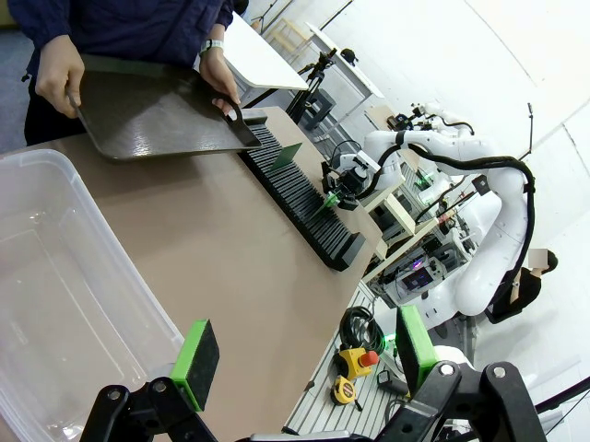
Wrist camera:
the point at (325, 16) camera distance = 304 cm.
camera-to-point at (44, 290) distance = 32 cm.
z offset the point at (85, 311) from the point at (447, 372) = 26 cm.
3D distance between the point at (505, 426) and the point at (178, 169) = 65 cm.
